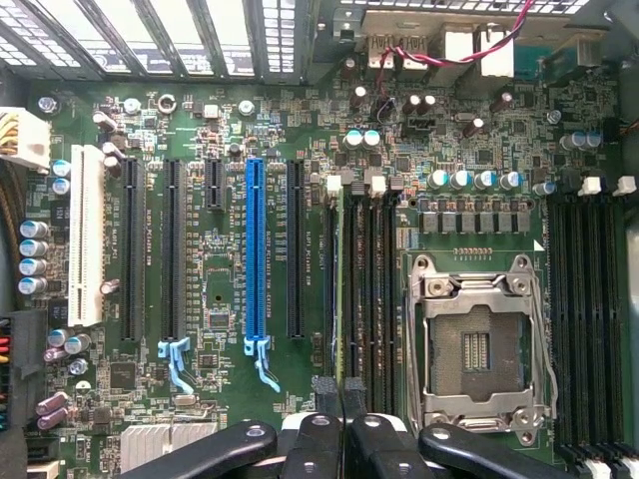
range to the spot at (319, 313) ... 21 cm
estimated depth of the spot at (304, 321) ... 20 cm
distance camera to the spot at (499, 394) ... 21 cm
